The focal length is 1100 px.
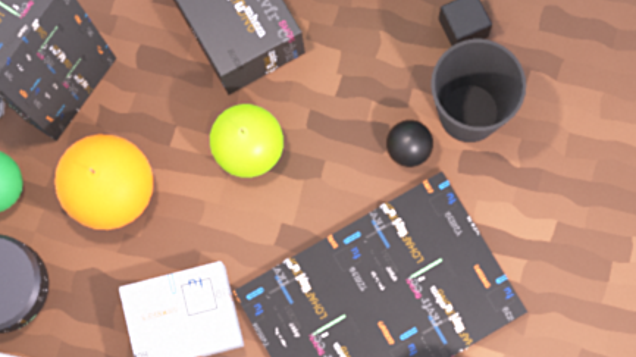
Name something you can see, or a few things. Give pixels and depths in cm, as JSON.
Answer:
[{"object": "box", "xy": [229, 3], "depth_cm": 98.8}, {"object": "book", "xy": [379, 303], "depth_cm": 97.3}]

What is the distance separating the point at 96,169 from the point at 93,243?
3.67 inches

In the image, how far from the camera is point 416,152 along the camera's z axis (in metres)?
0.972

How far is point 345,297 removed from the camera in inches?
38.41

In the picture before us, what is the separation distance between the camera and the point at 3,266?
0.969m

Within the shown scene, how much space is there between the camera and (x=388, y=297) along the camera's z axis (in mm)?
974

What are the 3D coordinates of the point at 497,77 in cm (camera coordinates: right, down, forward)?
(16.0, -9.0, 98.2)

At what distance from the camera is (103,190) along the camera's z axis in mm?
940

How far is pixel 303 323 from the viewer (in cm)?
97.2

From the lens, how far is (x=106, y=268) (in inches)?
39.38

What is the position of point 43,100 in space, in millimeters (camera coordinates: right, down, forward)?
(-231, -65, 953)

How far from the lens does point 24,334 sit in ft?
3.249
